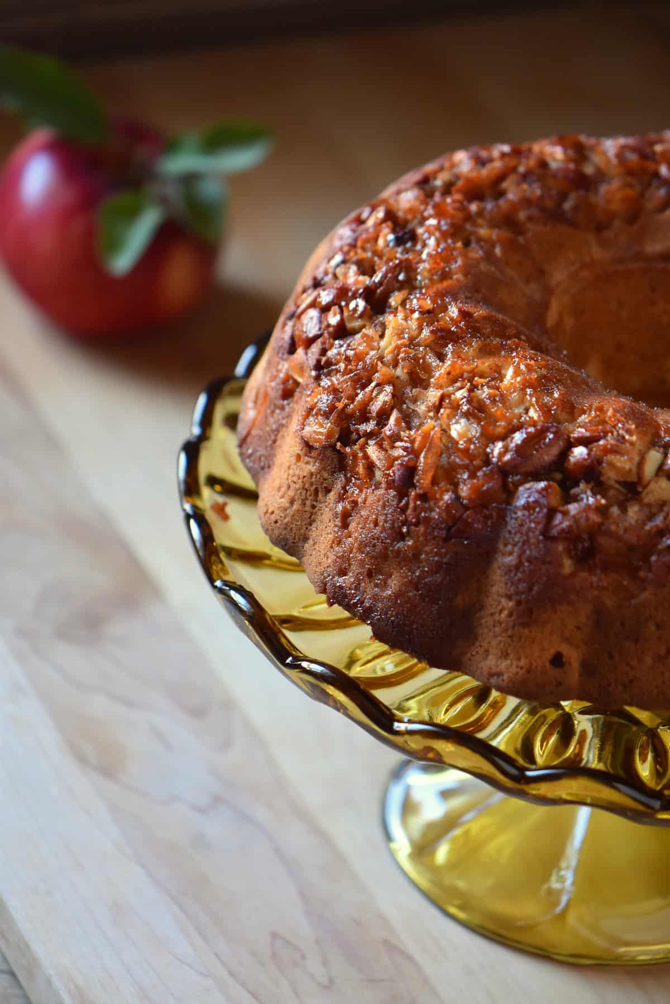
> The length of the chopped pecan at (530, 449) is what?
19 millimetres.
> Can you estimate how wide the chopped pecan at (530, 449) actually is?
11 millimetres.
